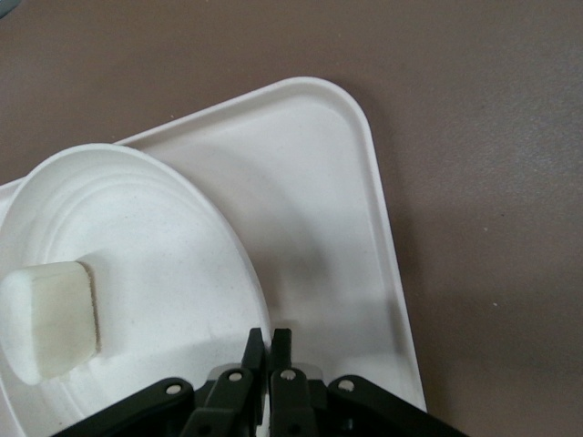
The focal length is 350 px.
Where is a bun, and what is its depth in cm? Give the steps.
Position in the image: (50, 319)
Endpoints: (40, 265), (52, 377)
Size in the image = √((52 - 40)² + (377 - 265)²) = 113 px
Actual size ≈ 5.5 cm
Distance = focal length · actual size / size in the image = 350 · 5.5 / 113 = 17.0 cm
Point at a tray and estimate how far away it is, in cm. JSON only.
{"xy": [310, 172], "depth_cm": 16.8}
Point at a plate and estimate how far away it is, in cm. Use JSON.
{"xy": [163, 246], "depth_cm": 17.5}
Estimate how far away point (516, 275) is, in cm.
14.1
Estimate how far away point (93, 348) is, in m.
0.189
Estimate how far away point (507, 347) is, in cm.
14.3
